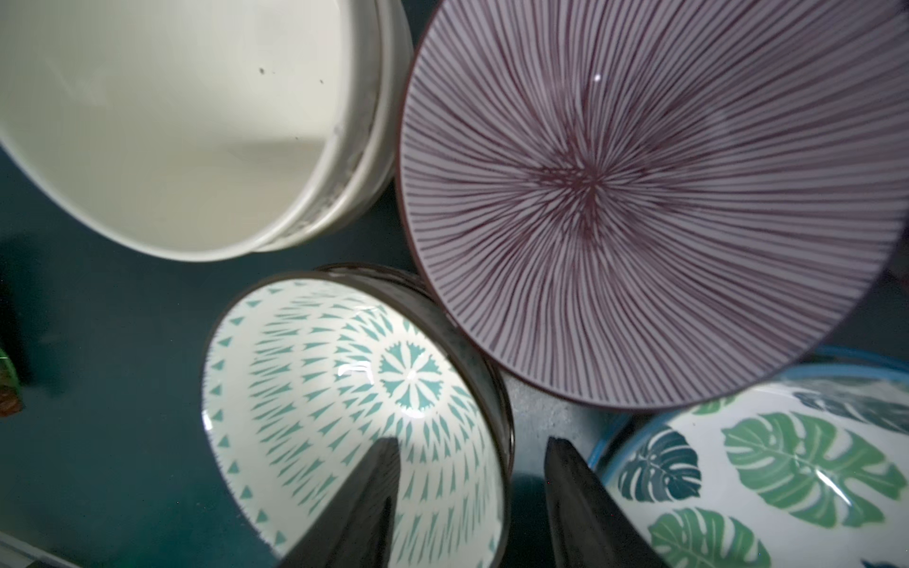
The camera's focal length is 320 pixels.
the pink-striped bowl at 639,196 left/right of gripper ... Right
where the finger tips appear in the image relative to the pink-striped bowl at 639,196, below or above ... Below
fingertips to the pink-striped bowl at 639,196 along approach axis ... 5 centimetres
